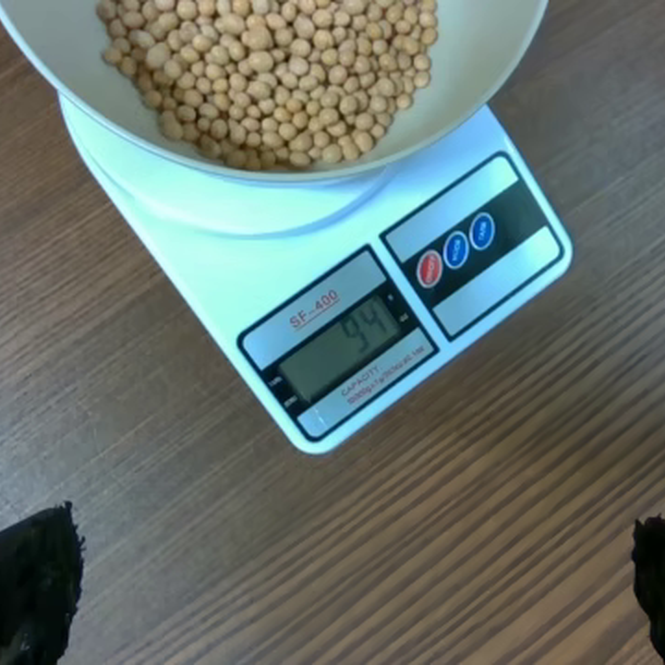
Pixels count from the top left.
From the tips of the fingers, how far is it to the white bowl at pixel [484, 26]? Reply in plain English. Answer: Distance is 0.185 metres.
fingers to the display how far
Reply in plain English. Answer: I'd put it at 0.160 metres.
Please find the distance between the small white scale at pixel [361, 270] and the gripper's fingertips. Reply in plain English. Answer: approx 0.165 metres
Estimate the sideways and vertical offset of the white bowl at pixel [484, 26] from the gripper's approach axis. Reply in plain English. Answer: The gripper should go 0.040 metres to the right and 0.077 metres up.
